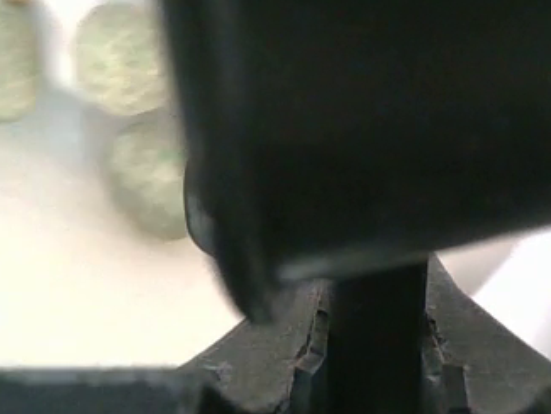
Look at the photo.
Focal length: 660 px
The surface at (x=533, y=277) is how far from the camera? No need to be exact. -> Roughly 23 cm
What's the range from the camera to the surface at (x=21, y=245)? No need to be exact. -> Roughly 23 cm
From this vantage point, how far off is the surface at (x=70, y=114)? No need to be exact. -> Roughly 21 cm
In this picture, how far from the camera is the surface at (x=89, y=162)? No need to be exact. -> Roughly 21 cm
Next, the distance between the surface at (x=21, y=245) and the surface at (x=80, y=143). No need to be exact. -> Roughly 4 cm
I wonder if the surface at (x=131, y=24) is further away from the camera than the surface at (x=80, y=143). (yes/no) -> No
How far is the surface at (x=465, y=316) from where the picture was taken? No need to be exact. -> Roughly 11 cm
